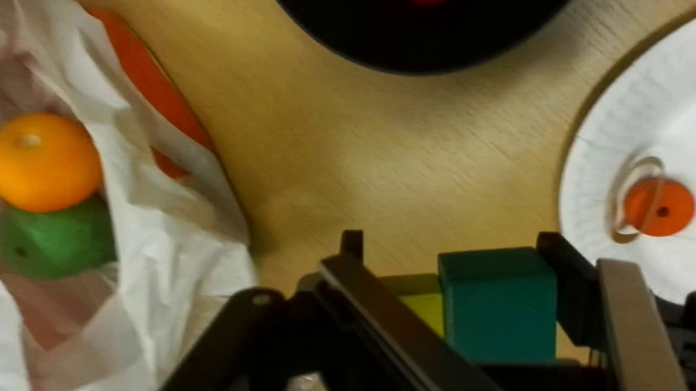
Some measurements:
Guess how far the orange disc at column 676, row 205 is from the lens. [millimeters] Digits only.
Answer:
276
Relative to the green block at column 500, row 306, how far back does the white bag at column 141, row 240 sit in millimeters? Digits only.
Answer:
119
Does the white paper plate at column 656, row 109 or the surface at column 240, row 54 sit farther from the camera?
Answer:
surface at column 240, row 54
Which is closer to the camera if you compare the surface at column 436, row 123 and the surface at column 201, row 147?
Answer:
surface at column 436, row 123
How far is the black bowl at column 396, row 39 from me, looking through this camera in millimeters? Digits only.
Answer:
248
